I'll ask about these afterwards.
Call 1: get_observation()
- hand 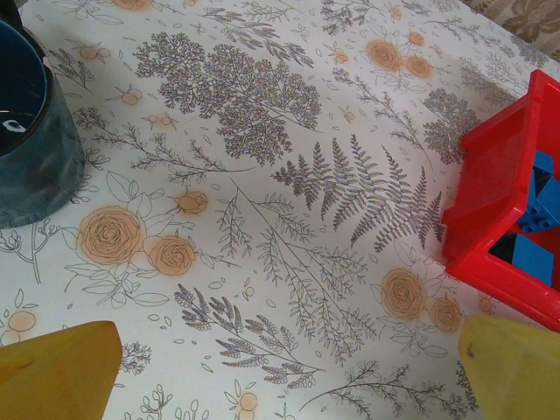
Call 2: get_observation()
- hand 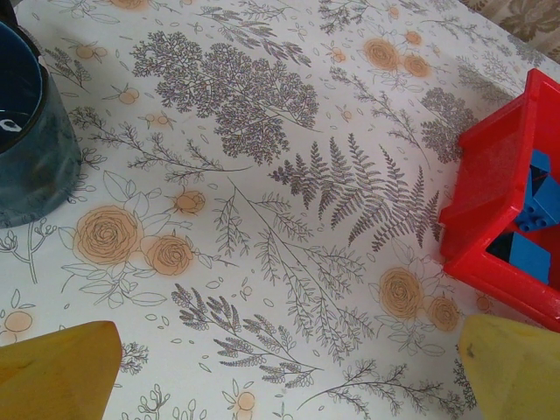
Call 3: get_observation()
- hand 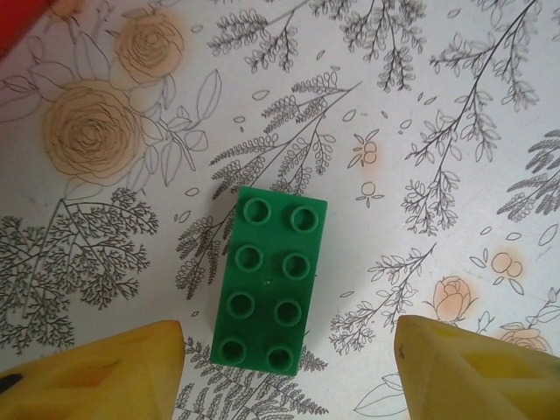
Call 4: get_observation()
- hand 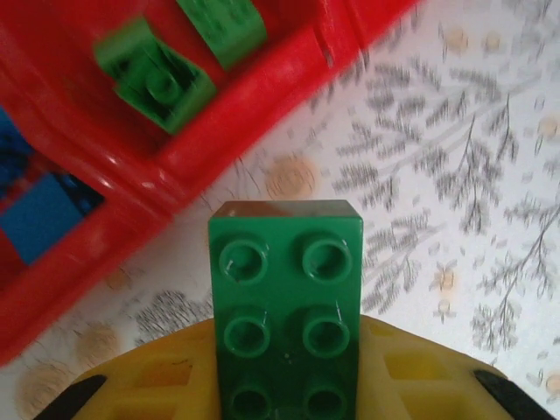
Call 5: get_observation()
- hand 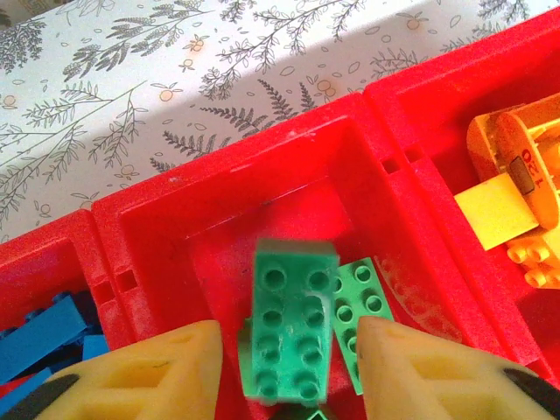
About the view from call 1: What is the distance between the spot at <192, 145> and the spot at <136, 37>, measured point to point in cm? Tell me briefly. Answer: Around 10.4cm, point to point.
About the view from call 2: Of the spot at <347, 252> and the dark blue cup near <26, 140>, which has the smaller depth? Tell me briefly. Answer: Closer: the dark blue cup near <26, 140>
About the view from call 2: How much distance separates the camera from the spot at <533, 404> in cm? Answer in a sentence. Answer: I'd say 6.7cm.
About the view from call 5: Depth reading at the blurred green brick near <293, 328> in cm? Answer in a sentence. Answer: It's 11.1cm away.
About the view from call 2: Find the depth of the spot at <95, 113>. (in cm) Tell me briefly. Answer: Approximately 24.2cm.
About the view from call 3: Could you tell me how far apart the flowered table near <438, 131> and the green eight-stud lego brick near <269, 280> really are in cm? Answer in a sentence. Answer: The distance is about 9.1cm.
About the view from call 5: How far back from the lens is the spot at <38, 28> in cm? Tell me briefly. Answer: Maybe 24.2cm.
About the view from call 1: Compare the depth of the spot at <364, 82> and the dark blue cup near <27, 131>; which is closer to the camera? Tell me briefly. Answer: The dark blue cup near <27, 131>, I think.
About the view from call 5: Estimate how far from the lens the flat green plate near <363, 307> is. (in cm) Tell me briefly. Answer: Looks like 17.8cm.
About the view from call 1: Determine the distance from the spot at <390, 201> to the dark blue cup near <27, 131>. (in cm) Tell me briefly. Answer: Just about 25.1cm.
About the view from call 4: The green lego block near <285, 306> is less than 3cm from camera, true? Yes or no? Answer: No
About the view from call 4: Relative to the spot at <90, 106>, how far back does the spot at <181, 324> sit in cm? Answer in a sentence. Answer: It's 4.8cm farther away.
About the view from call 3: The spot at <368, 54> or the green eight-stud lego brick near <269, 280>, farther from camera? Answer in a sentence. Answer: My answer is the spot at <368, 54>.
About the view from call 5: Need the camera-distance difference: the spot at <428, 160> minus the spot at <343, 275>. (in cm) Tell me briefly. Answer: -4.7cm, approximately.
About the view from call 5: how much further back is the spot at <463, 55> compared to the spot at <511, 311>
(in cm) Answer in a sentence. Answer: It's 2.2cm deeper.
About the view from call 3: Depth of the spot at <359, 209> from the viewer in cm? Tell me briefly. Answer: 13.9cm from the camera.
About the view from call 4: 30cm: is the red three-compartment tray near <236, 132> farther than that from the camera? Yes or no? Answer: No
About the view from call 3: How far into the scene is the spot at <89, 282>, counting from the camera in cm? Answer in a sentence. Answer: It's about 13.6cm away.
